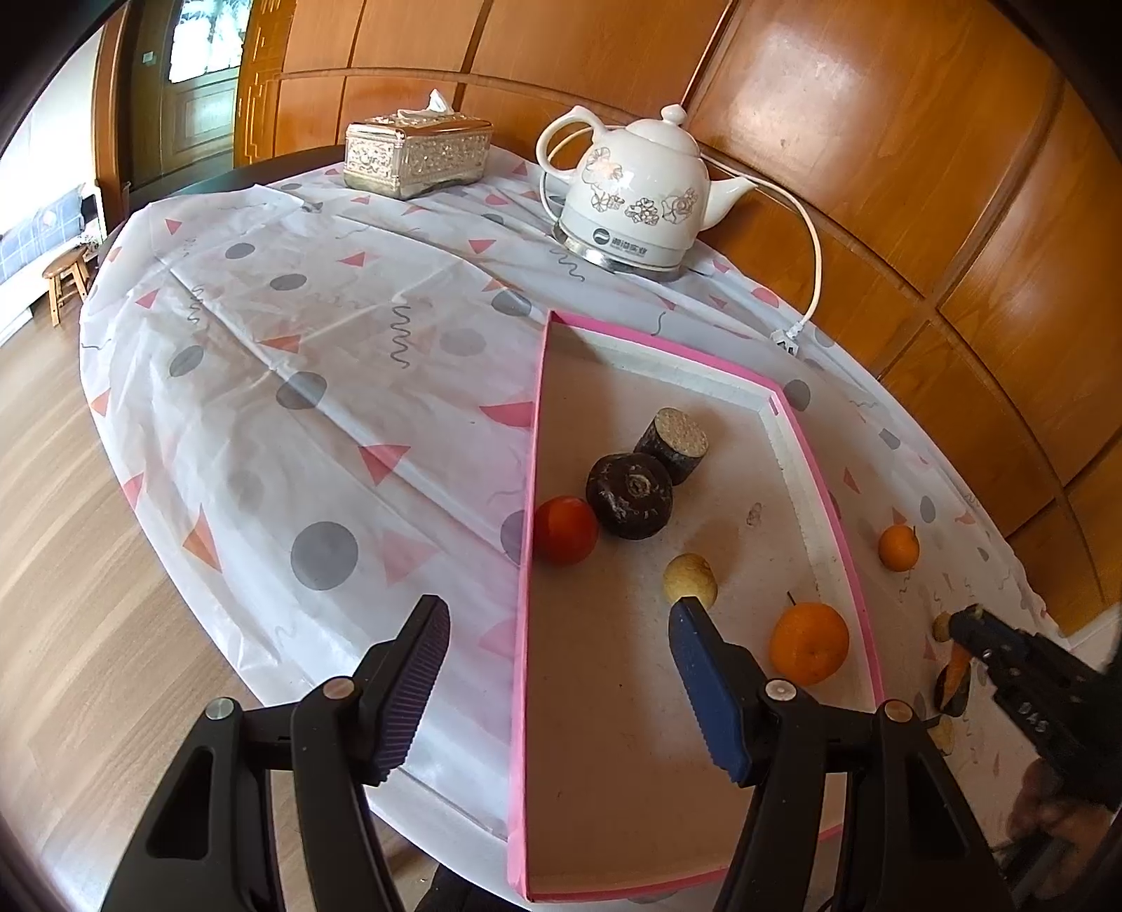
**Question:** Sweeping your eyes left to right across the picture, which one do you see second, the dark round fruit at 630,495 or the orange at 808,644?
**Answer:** the orange

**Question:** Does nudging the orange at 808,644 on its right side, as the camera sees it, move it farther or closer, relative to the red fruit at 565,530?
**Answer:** closer

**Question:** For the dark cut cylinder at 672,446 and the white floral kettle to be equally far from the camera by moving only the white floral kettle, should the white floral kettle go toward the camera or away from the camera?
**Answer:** toward the camera

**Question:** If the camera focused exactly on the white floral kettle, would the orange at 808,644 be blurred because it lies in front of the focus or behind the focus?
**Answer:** in front of the focus

